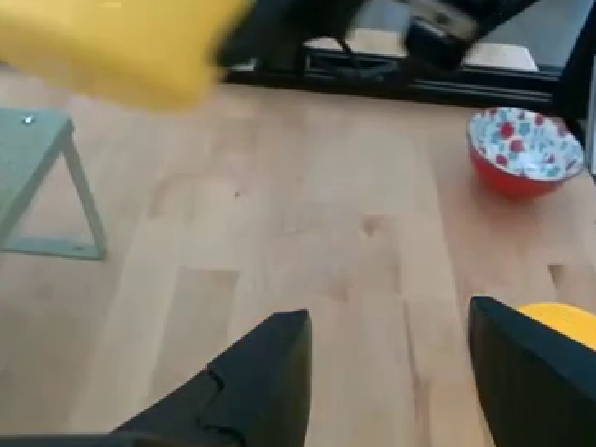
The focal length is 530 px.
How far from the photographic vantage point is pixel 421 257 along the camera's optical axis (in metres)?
0.471

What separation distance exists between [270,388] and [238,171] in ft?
1.551

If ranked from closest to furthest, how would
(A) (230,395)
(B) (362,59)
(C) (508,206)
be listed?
(A) (230,395)
(C) (508,206)
(B) (362,59)

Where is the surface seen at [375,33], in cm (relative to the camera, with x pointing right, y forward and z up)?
(10.9, 74.1, 26.7)

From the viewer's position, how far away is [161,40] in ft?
0.609

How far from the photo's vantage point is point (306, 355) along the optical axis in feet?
0.310

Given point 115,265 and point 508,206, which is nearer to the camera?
point 115,265

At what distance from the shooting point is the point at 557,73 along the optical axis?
0.673m

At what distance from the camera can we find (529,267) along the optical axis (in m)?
0.472

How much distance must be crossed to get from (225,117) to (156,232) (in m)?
0.178

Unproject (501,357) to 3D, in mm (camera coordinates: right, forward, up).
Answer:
(34, 86, -22)

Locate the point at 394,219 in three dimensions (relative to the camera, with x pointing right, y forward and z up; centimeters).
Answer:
(9.3, 50.2, 0.4)

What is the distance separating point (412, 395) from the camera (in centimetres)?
38.1

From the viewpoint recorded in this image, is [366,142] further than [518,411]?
Yes

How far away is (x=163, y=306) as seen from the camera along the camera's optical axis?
0.420 m

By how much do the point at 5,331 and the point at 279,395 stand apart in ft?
1.276

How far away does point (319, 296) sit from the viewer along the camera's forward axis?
0.435 metres

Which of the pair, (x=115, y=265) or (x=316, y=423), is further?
(x=115, y=265)

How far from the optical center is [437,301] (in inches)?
17.29

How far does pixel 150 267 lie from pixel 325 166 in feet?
0.668

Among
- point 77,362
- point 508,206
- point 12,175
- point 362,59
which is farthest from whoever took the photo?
point 362,59

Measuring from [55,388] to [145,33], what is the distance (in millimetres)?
282

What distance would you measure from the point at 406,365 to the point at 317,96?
356mm
